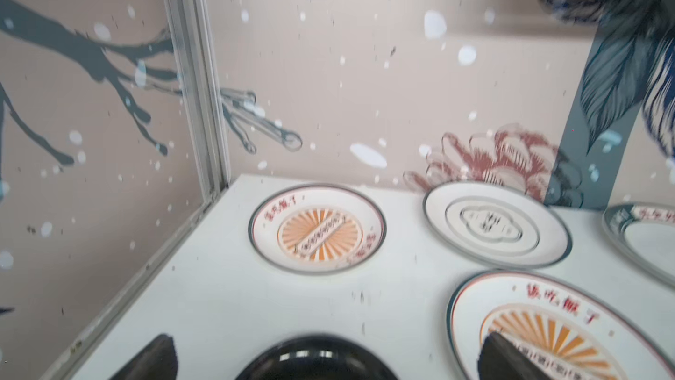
Q1. Depth to the HAO SHI HAO WEI plate seen at [316, 227], please. In cm, please. Return JSON.
A1. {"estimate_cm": 43.0}

Q2. From the jaws, how far left or right is the HAO SHI HAO WEI plate seen at [316, 227] in cm? Return JSON. Use signs: + is right.
A2. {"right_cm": -0.8}

